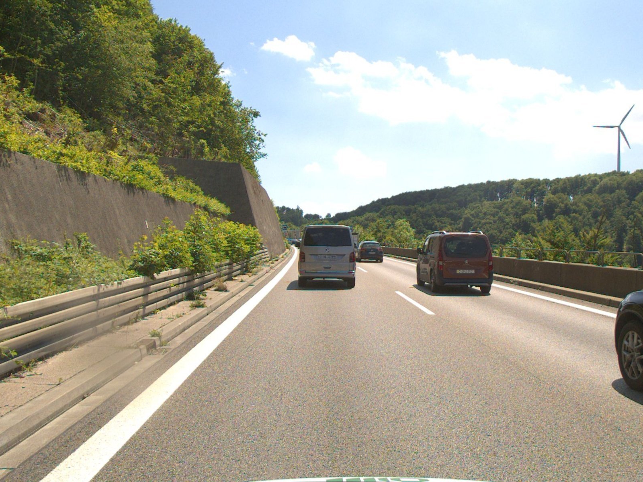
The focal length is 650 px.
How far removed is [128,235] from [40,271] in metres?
7.37

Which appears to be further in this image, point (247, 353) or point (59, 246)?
point (59, 246)

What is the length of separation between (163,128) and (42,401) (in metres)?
40.5

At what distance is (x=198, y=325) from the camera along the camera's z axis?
1163cm

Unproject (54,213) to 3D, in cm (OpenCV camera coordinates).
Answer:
(-503, -49, 1243)

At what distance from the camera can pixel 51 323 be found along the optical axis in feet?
24.1

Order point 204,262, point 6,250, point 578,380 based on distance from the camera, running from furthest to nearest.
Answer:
point 204,262
point 6,250
point 578,380

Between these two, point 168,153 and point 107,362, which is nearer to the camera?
point 107,362

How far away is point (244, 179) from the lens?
39943mm

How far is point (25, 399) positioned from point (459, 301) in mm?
12670

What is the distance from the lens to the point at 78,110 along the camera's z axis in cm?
3791

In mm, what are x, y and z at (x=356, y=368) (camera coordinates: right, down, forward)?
(413, 1452, 7720)

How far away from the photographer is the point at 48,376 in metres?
6.61

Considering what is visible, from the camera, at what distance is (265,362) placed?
8.20 meters

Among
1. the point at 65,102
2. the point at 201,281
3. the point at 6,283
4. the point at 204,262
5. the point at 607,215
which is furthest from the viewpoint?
the point at 65,102

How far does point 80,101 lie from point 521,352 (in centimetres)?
3438

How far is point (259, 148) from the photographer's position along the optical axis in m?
66.8

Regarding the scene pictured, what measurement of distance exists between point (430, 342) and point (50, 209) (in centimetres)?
748

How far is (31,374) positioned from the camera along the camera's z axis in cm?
666

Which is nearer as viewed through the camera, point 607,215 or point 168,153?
point 607,215

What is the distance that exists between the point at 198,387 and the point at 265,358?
5.77 feet

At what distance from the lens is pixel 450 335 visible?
10.6 meters

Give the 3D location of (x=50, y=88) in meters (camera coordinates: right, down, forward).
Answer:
(-14.11, -7.57, 34.30)
